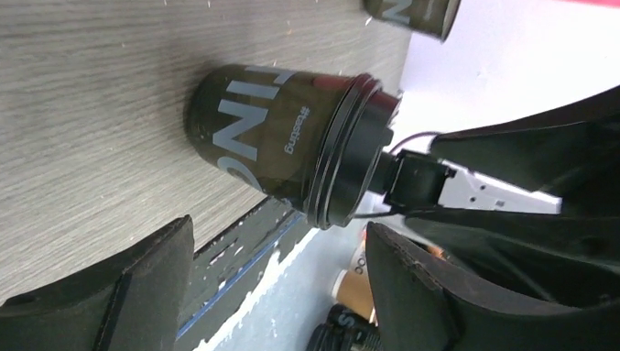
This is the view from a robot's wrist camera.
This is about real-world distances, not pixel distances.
**Question:** Straight-line distance, the spot at pixel (442, 12) to the spot at pixel (291, 280)?
**Answer:** About 0.368 metres.

**Question:** Let me know the depth of the spot at pixel (440, 234).
**Answer:** About 0.199 metres.

**Question:** How much farther from the viewer is the spot at pixel (181, 29) than the spot at pixel (71, 198)?
**Answer:** About 0.031 metres.

**Question:** Using depth, how far is the spot at pixel (326, 289) from the spot at pixel (440, 234)?
**Answer:** About 0.592 metres.

**Question:** Depth comparison between the spot at pixel (326, 289) and the spot at pixel (501, 247): which is farther?
**Answer:** The spot at pixel (326, 289).

**Question:** Depth of the spot at pixel (291, 280) from the viewer?
**Answer:** About 0.537 metres.

**Question:** Estimate depth: the spot at pixel (442, 12).
**Answer:** About 0.396 metres.

**Question:** Estimate, in the real 3D scene, the distance from the spot at pixel (501, 247) to the spot at pixel (181, 29).
**Answer:** About 0.193 metres.

